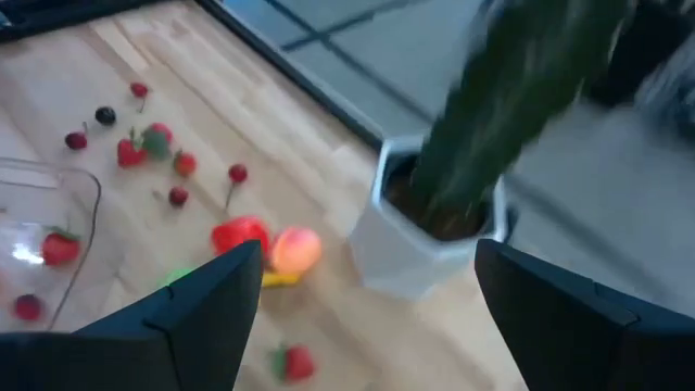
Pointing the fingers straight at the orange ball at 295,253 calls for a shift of 6.6 centimetres to the left and 14.4 centimetres down.
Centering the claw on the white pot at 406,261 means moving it 4.6 centimetres to the right and 12.2 centimetres down.
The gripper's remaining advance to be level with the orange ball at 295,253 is 24.5 centimetres.
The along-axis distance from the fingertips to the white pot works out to 19.3 centimetres.
